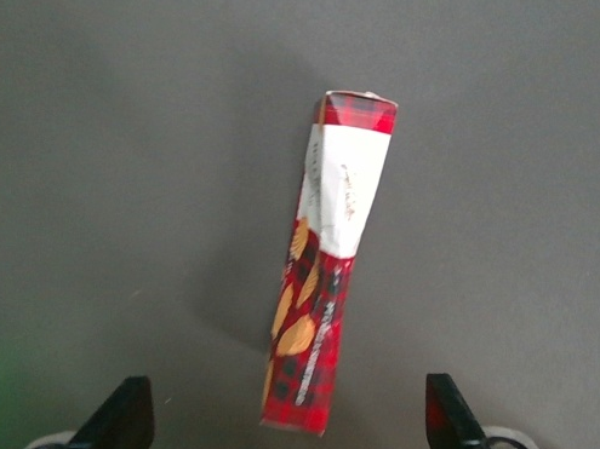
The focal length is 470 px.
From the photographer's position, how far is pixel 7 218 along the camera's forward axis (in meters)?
0.378

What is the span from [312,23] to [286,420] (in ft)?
0.917

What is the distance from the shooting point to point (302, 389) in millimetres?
285

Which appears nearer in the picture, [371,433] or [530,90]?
[530,90]

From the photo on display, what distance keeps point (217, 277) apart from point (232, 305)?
0.086 feet

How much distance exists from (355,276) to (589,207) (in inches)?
7.80

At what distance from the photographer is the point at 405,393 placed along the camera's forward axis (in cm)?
39.8

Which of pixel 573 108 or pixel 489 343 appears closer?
pixel 573 108

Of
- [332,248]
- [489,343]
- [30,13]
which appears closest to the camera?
[332,248]

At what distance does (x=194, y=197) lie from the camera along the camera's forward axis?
0.373 meters

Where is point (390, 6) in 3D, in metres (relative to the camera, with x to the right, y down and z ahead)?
(0.068, -0.162, 0.348)

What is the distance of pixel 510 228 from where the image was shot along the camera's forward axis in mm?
374

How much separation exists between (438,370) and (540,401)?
96 millimetres

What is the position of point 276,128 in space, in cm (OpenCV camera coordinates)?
(-1.7, -7.4, 36.4)

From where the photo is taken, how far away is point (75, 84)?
0.360m

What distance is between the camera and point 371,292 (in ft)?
1.261

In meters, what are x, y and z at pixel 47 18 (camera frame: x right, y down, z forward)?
(-0.185, -0.151, 0.353)

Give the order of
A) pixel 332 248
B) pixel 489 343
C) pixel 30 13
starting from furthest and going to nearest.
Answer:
pixel 489 343 > pixel 30 13 > pixel 332 248

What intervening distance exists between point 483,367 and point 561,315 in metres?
0.079

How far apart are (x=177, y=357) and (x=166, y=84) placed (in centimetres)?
22.0

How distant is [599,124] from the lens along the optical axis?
14.15 inches

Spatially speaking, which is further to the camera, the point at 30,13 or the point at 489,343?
the point at 489,343

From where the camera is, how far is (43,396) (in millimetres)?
402
